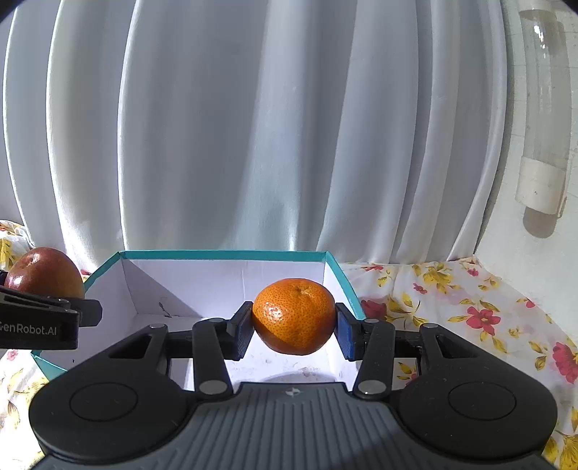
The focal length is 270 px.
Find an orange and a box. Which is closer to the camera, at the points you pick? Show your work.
Orange: pixel (294, 316), depth ≈ 11.7 cm
Box: pixel (231, 285), depth ≈ 34.4 cm
Depths: 11.7 < 34.4
Answer: orange
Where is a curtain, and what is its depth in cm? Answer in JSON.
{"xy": [252, 126], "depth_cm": 37.8}
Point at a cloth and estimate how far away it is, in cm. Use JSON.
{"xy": [451, 307], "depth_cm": 38.7}
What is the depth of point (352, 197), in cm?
44.1
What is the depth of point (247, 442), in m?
0.040
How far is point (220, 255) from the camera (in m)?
0.327
